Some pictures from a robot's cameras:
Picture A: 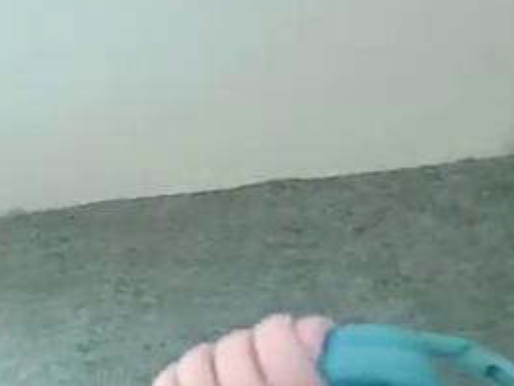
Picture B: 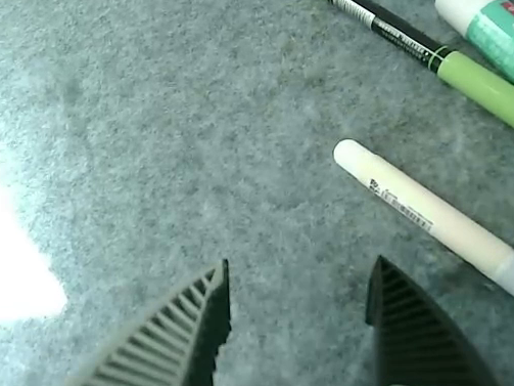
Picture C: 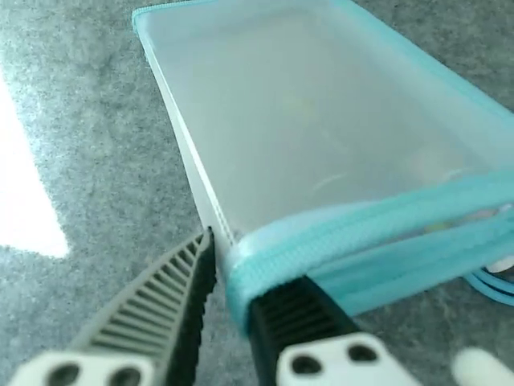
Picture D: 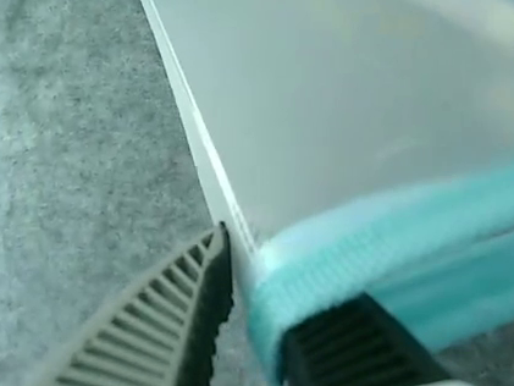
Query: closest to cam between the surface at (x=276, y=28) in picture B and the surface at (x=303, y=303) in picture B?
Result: The surface at (x=303, y=303) in picture B
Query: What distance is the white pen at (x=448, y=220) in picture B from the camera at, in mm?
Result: 146 mm
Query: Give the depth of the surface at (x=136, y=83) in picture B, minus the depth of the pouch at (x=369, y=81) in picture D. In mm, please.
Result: 49 mm
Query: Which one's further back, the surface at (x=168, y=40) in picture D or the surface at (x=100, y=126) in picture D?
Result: The surface at (x=100, y=126) in picture D
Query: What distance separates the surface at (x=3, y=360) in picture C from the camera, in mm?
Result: 200 mm
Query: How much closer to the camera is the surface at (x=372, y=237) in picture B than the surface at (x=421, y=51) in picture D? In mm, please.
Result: 25 mm
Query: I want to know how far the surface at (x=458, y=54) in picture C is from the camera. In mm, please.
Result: 222 mm
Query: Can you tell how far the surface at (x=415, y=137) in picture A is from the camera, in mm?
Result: 520 mm
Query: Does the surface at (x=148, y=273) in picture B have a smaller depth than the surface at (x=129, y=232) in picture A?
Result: Yes
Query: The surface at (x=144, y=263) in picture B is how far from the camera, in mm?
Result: 190 mm
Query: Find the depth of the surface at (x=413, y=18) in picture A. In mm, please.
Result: 485 mm
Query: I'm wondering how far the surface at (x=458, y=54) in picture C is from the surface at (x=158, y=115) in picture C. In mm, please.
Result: 188 mm
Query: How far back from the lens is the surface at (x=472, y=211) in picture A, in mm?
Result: 427 mm
